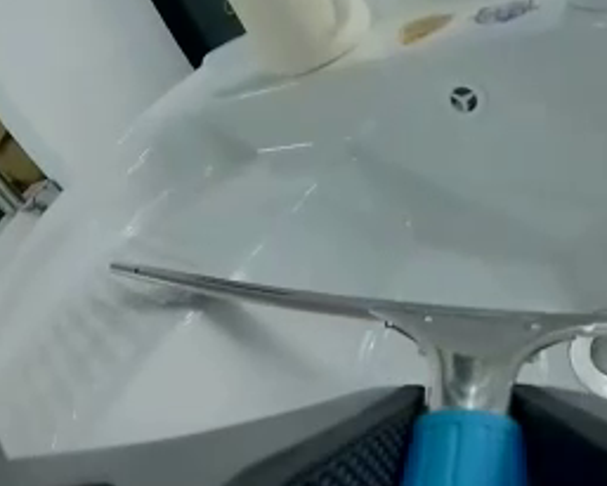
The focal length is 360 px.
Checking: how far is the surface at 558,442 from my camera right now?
around 6.6 centimeters
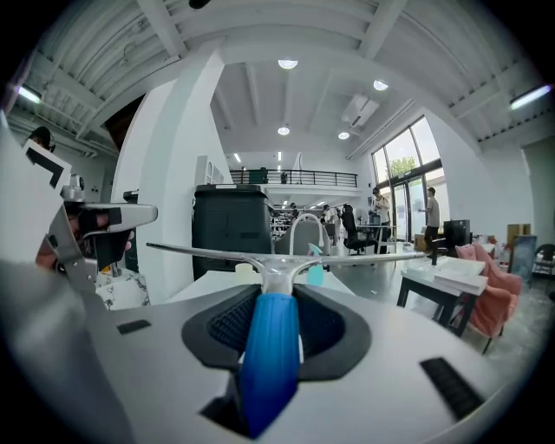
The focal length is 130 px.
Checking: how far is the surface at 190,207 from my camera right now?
around 70.6 centimeters
